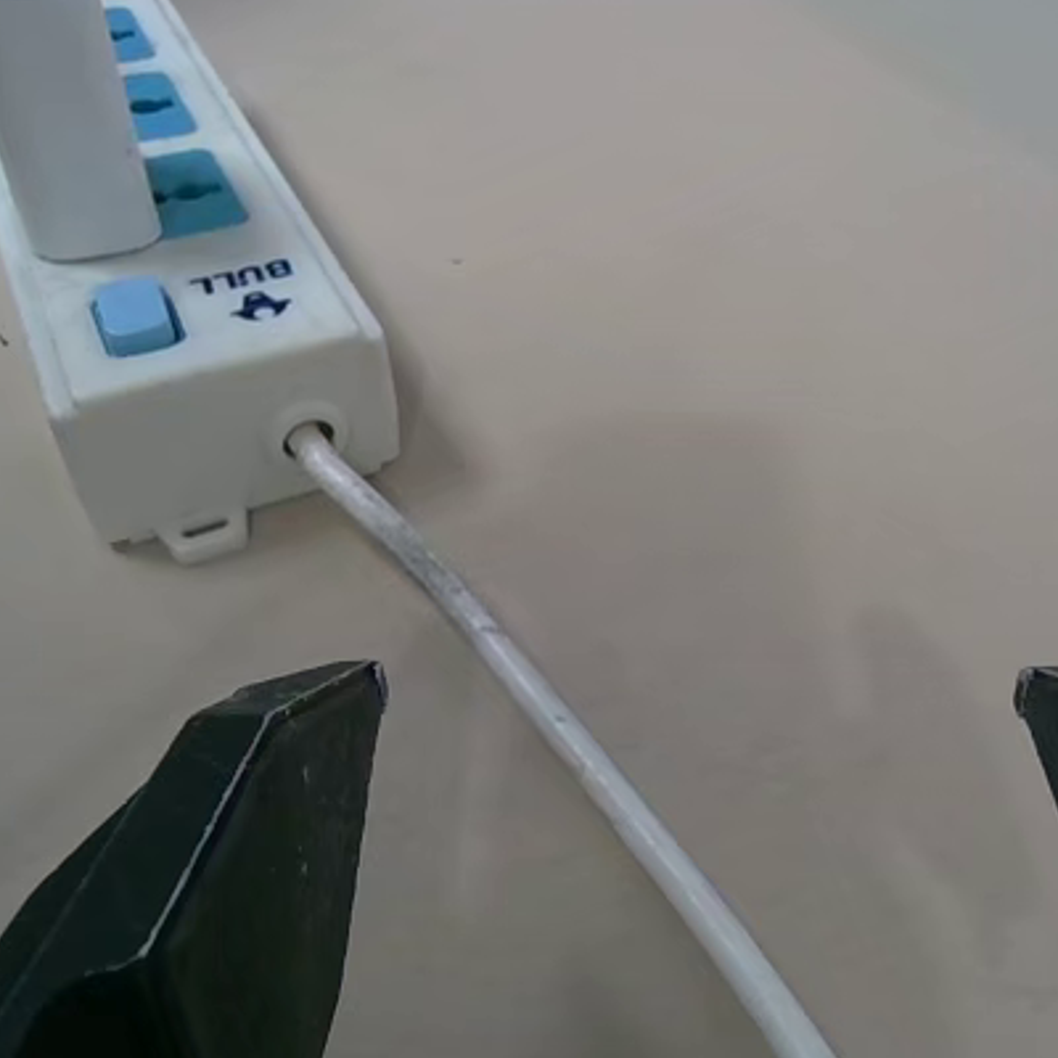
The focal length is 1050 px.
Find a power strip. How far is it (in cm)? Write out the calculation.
Pixel: (191, 347)
Endpoints: (19, 304), (308, 216)
Size in the image = sqrt((308 - 19)**2 + (304 - 216)**2) = 302 px
Physical size ~ 5.5 cm
Distance = focal length * physical size / size in the image = 1050 * 5.5 / 302 = 19.1 cm
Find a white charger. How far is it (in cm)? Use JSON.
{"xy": [27, 11], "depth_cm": 16.1}
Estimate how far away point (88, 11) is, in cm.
16.8
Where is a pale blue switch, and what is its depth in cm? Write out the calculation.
Pixel: (138, 321)
Endpoints: (99, 328), (170, 304)
Size in the image = sqrt((170 - 99)**2 + (328 - 304)**2) = 75 px
Physical size ~ 1.2 cm
Distance = focal length * physical size / size in the image = 1050 * 1.2 / 75 = 16.8 cm
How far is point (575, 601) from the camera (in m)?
0.193
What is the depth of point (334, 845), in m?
0.089
